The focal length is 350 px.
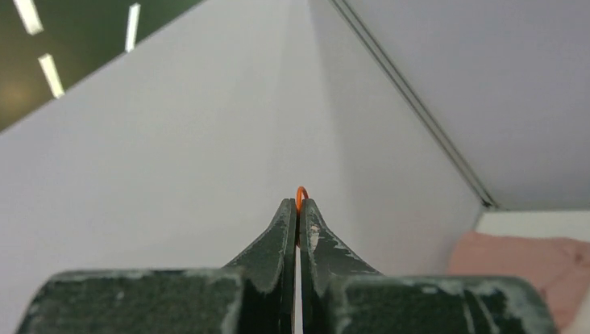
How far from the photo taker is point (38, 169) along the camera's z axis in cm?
60.3

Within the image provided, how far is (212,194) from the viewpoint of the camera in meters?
0.722

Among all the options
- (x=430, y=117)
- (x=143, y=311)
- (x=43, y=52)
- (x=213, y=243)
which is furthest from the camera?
(x=43, y=52)

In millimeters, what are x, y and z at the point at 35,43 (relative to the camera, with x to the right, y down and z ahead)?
(-1723, -824, 2327)

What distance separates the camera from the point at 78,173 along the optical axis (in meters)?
0.627

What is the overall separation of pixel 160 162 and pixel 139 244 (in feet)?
0.516

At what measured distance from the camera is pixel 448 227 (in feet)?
3.295

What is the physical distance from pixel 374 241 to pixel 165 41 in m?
0.669

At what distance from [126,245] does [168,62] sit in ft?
1.214

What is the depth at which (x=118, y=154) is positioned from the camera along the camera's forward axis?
25.90 inches

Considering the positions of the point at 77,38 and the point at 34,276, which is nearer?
the point at 34,276

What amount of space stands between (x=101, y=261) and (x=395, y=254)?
0.669 metres

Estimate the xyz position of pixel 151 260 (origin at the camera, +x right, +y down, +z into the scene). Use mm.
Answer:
(-265, 173, 655)

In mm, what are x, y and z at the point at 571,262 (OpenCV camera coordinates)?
(580, 200, 713)

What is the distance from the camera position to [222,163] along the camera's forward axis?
74.0 centimetres

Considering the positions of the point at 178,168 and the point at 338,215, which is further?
the point at 338,215

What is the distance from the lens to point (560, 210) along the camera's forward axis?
0.876m

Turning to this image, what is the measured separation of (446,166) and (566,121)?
331 mm

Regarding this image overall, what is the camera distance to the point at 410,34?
34.32 inches

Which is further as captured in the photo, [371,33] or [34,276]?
[371,33]

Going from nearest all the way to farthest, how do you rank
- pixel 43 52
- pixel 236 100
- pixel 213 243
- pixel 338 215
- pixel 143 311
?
1. pixel 143 311
2. pixel 213 243
3. pixel 236 100
4. pixel 338 215
5. pixel 43 52

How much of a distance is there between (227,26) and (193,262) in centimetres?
51.8

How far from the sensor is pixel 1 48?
2.238 metres
